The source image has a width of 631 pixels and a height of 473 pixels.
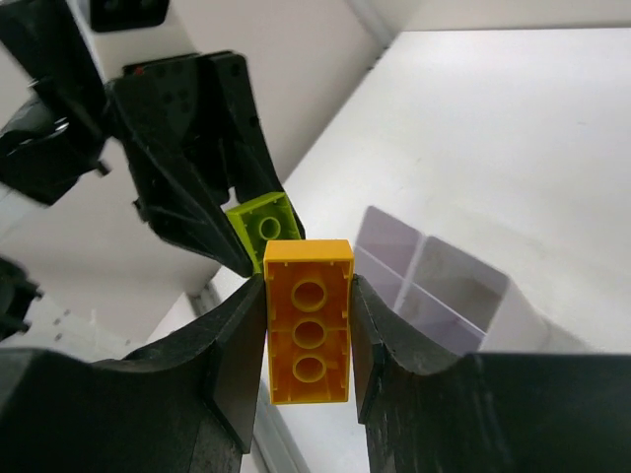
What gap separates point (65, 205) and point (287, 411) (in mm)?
572

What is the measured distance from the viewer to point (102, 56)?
209 millimetres

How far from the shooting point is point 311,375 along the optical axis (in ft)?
0.491

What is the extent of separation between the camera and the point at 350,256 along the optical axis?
13.5 cm

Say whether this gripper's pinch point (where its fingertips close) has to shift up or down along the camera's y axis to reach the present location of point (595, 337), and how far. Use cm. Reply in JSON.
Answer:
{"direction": "down", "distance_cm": 7.8}

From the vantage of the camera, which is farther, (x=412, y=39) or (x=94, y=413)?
(x=412, y=39)

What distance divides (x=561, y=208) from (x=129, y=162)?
17.26 inches

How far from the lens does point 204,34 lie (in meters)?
0.738

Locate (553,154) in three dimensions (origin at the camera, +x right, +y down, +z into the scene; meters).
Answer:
(0.284, -0.098, 0.475)

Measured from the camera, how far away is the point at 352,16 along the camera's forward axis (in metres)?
0.859

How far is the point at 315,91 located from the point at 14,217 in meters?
0.690

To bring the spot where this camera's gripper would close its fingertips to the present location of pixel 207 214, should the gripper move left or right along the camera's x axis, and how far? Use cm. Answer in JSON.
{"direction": "left", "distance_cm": 5.8}

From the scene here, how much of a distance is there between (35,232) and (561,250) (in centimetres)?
86.8

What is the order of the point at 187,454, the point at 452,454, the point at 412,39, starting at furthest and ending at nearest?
the point at 412,39
the point at 187,454
the point at 452,454

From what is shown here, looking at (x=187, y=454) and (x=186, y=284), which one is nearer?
(x=187, y=454)

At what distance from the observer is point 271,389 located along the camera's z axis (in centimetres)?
15.0

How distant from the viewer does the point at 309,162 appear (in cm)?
84.3

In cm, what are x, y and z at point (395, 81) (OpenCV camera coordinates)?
(14.4, -30.7, 77.6)

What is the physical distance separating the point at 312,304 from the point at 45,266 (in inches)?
32.69

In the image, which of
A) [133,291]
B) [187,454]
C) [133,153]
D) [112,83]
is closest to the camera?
[187,454]

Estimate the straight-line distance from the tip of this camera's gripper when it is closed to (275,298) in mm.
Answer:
16

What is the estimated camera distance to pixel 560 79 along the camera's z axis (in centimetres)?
52.0

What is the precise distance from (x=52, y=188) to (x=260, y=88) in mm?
599

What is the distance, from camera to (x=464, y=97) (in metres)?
0.626

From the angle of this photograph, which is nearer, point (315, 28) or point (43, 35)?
point (43, 35)

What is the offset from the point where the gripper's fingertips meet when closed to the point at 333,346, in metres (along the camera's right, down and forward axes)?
(0.010, 0.024, -0.002)

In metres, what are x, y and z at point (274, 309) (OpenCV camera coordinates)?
(-0.018, 0.028, 0.140)
